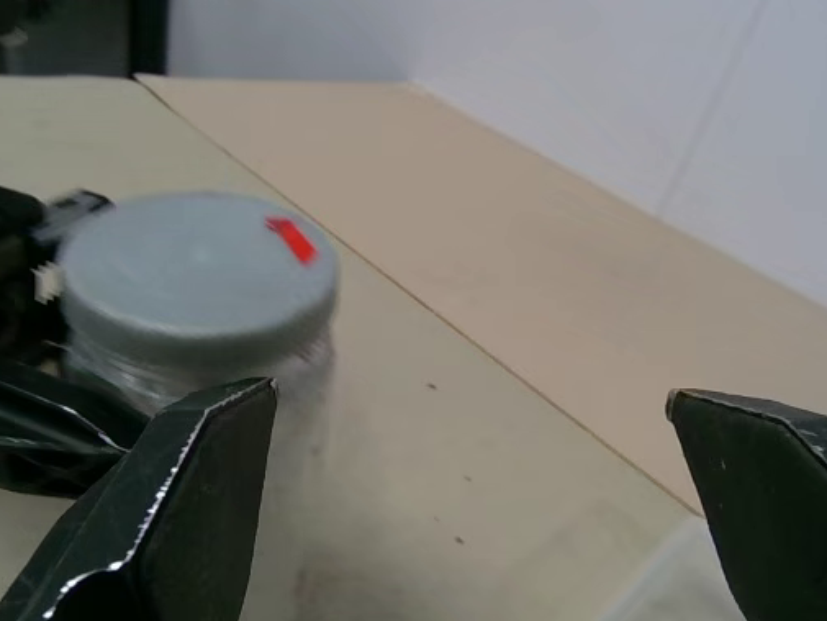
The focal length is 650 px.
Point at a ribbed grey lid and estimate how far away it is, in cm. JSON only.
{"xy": [177, 281], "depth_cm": 12.3}
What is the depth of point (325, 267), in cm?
13.8
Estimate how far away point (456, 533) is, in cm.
28.0
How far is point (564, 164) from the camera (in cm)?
79.0
